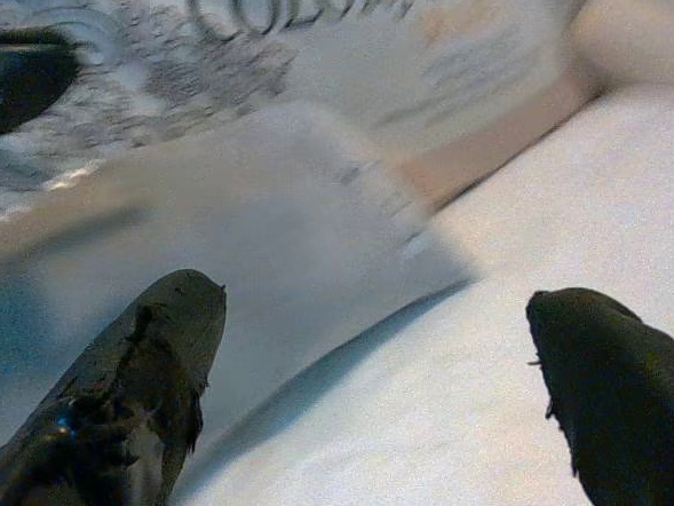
I'm trying to tell which is farther from the camera, pixel (327, 324) or pixel (597, 386).
pixel (327, 324)
Depth reading at pixel (217, 479)?
~31.2 cm
What is the distance between the camera and pixel (609, 317)?
~7.9 cm
Which lies at the greater depth: pixel (404, 105) or pixel (168, 31)?
pixel (404, 105)
Report the depth value at pixel (517, 86).
~69.3 cm
